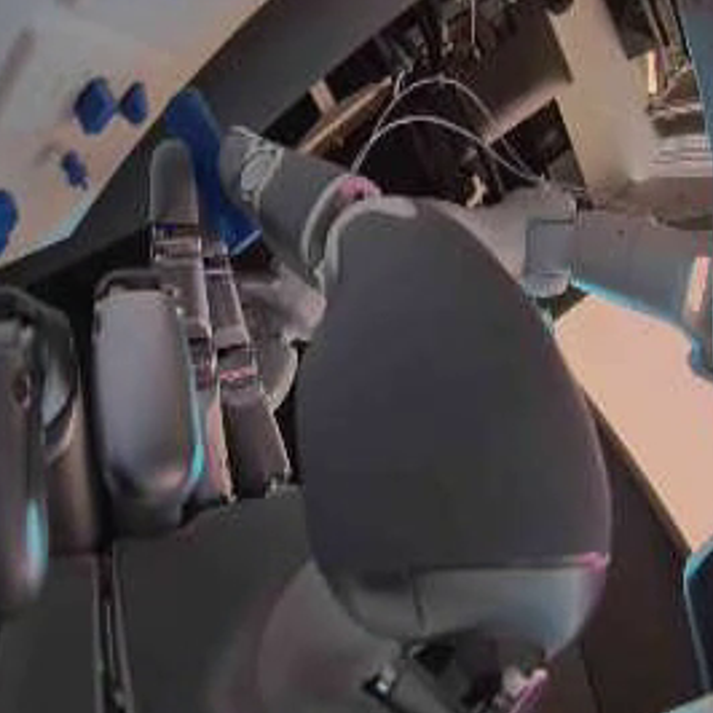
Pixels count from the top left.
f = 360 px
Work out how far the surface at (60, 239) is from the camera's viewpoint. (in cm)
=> 29.9 centimeters
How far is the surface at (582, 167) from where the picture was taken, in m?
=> 2.513 meters
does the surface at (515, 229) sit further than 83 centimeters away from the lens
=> no
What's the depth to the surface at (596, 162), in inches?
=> 96.7 inches
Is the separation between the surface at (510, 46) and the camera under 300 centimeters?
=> yes
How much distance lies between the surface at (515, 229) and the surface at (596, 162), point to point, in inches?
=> 114.6 inches
